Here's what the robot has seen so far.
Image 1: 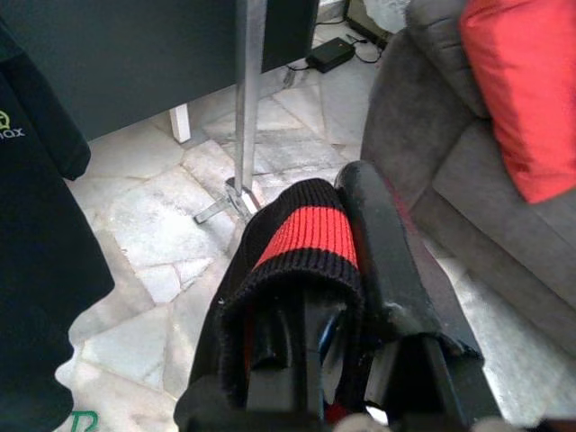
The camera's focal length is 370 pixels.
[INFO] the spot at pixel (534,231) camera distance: 24 inches.
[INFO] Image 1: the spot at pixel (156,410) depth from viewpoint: 26 inches.
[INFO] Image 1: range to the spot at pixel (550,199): 23 inches.
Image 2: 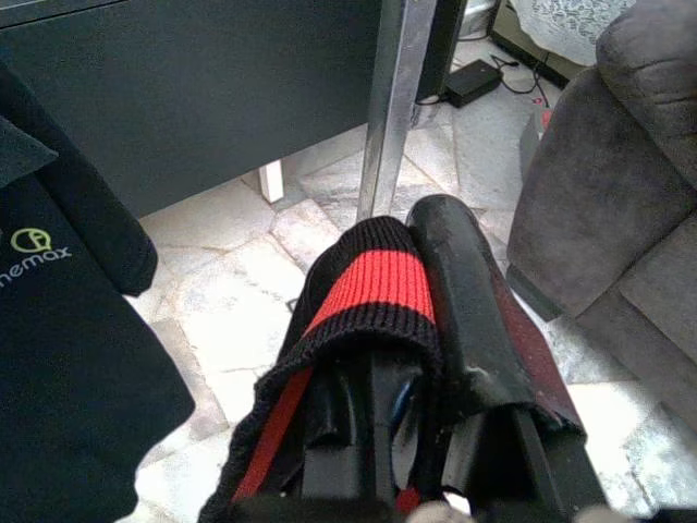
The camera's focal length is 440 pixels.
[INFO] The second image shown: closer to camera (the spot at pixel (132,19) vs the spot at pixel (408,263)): The spot at pixel (408,263).
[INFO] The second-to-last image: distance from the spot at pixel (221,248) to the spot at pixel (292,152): 15 inches.
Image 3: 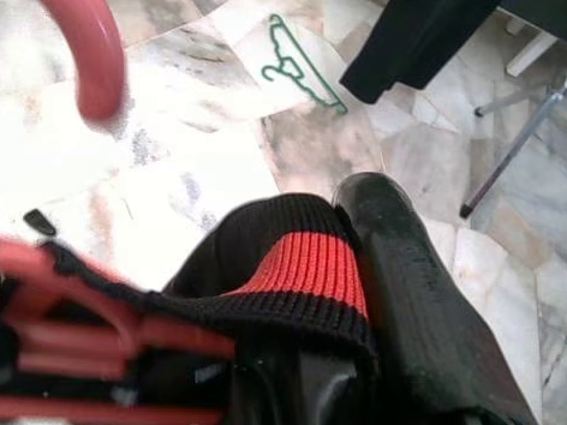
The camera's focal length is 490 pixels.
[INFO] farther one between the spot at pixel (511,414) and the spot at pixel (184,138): The spot at pixel (184,138).
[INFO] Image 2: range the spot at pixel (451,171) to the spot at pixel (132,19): 30 inches.
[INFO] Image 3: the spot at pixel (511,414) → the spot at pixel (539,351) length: 48 inches.
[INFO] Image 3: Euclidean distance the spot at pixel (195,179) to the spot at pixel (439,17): 25 inches.
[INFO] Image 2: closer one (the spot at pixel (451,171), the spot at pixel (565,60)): The spot at pixel (451,171).
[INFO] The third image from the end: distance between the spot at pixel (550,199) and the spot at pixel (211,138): 33 inches.
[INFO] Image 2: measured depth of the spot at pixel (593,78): 22 inches.
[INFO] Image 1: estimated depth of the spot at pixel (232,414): 2 inches.
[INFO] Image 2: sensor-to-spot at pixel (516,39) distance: 53 inches.
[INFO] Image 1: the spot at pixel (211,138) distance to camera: 42 inches.
